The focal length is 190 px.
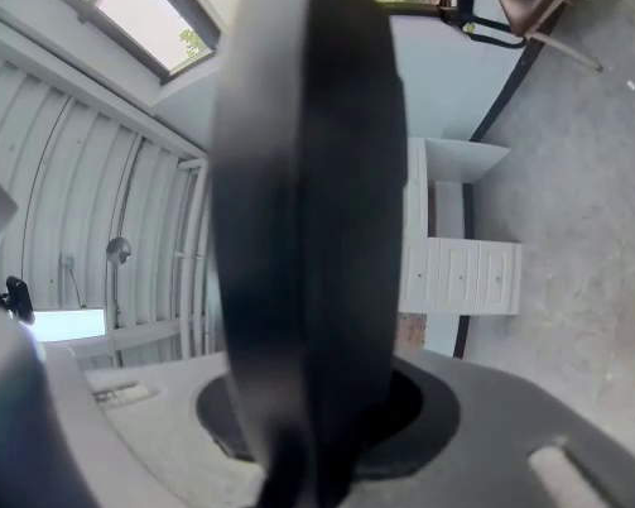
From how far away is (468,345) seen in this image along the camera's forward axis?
1.236 metres

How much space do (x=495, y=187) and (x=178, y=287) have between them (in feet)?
10.261

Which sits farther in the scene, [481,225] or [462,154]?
[481,225]

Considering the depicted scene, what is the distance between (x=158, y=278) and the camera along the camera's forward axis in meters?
1.768

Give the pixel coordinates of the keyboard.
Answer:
[304, 219]

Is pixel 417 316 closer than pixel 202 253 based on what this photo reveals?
Yes

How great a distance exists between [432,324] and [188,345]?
90.04 inches

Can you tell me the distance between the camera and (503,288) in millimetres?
763

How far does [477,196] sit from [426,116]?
79.5cm

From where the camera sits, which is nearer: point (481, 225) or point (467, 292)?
point (467, 292)

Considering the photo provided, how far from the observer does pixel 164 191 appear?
1.694 metres

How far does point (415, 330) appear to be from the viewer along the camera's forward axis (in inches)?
58.41

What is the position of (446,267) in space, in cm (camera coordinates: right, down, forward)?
(66.1, 7.7, 86.7)

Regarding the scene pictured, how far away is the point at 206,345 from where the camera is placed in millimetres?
1901

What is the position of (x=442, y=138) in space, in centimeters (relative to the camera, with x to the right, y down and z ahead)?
(100.8, -93.3, 120.9)

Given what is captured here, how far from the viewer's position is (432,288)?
88.5 cm

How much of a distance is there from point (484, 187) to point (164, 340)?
3.453 m

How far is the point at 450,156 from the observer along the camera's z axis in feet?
3.315
